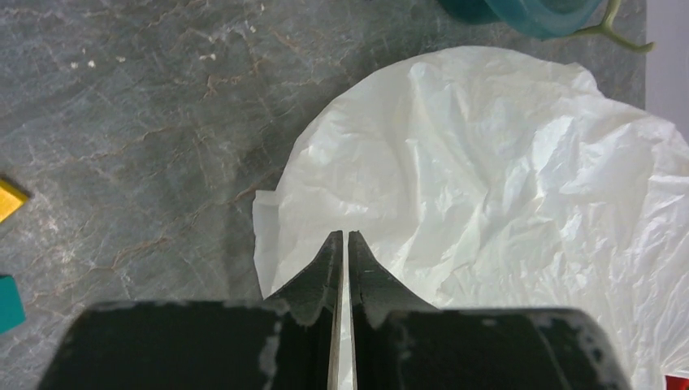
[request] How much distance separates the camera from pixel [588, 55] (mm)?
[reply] 446 millimetres
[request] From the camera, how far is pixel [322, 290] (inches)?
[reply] 3.4 inches
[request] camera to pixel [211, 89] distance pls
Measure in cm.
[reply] 21.0 centimetres
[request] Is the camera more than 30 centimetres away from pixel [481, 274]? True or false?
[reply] false
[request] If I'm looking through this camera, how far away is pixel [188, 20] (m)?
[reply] 0.199 metres
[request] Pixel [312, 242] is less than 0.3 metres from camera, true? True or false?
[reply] true
